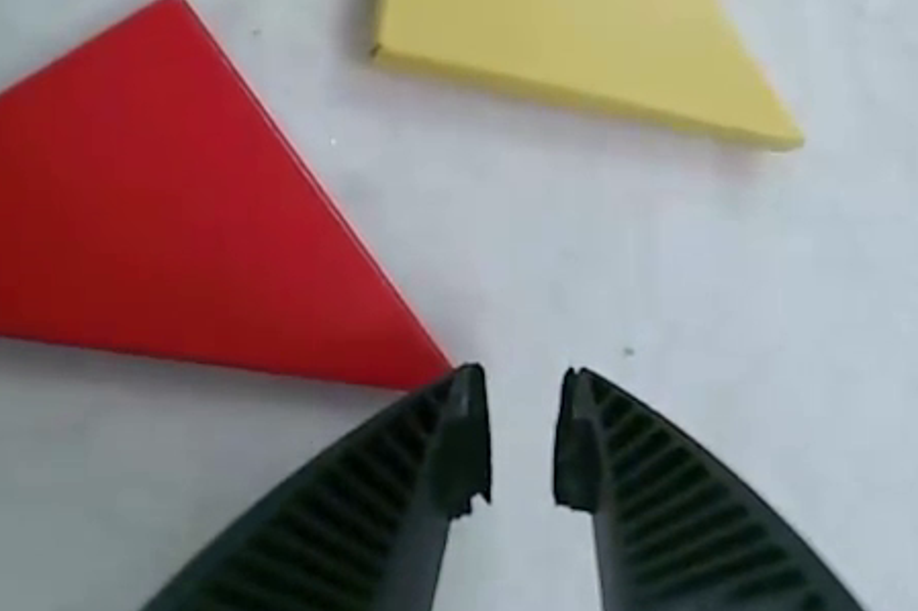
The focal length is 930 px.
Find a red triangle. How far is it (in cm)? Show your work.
Position in the image: (117, 205)
Edge pixels: (155, 354), (200, 24)
Apparent size = sqrt((200 - 155)^2 + (354 - 24)^2) = 333 px
Physical size ≈ 4.5 cm
Distance = focal length * physical size / apparent size = 930 * 4.5 / 333 = 12.6 cm
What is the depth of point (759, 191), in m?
0.158
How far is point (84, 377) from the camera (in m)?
0.131
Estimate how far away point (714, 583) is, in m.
0.092
